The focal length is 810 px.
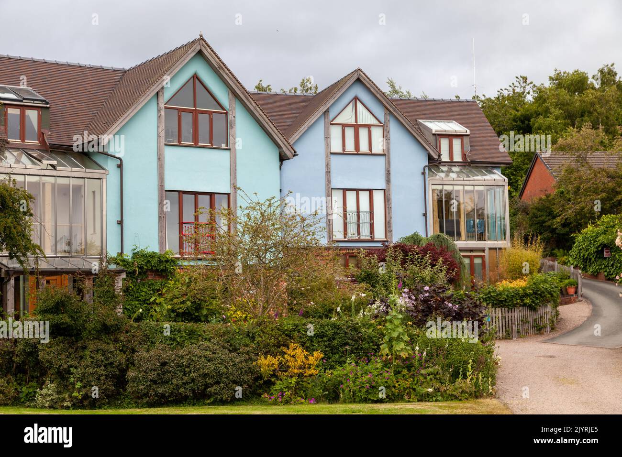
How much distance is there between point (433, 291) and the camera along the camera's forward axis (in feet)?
64.2

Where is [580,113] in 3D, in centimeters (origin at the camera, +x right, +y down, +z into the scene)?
(2016, -862, 6031)

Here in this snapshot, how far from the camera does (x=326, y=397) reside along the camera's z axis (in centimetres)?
1650

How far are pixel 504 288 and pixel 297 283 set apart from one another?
889 cm

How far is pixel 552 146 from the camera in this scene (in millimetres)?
50438

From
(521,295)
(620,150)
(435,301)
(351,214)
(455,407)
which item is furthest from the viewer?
(620,150)

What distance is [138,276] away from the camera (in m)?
25.1

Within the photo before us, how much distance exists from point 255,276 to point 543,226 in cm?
2752

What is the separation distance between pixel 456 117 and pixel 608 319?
12.7 m

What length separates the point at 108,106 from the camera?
1126 inches

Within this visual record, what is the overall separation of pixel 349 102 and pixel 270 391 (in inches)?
683

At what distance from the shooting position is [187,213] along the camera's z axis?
2695 cm

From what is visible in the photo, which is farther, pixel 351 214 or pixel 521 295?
pixel 351 214

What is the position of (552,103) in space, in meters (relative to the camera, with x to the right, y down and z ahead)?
(17.98, -9.26, 59.84)

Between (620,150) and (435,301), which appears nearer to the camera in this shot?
(435,301)

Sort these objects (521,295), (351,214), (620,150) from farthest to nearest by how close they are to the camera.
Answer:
(620,150)
(351,214)
(521,295)

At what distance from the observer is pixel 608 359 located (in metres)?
20.0

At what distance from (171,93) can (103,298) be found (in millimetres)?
10854

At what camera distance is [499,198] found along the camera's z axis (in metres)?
34.0

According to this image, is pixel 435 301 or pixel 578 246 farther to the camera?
pixel 578 246

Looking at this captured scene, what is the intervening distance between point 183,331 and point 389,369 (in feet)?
14.8

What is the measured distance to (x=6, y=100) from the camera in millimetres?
26219

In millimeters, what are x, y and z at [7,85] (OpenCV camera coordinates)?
(-10735, -5075, 28516)
